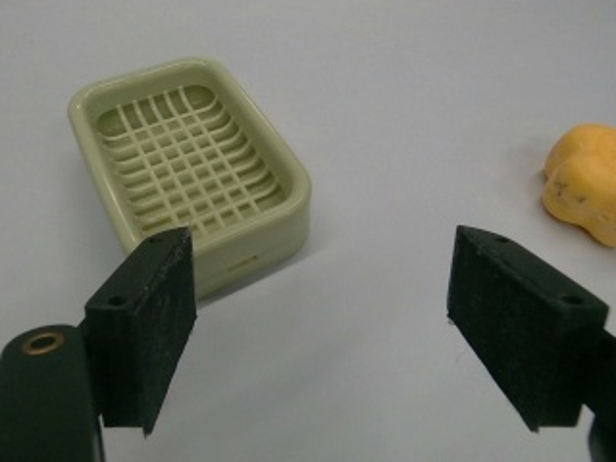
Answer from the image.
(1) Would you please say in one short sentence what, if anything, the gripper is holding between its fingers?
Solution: The gripper is not holding anything between its fingers.
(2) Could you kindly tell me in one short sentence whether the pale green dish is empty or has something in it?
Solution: The pale green dish is empty.
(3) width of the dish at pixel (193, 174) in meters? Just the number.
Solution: 0.084
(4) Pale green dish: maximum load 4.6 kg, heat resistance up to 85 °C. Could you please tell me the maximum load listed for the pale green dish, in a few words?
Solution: 4.6 kg
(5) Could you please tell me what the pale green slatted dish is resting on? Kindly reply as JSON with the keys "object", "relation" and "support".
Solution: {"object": "pale green slatted dish", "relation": "on", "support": "plain light grey surface"}
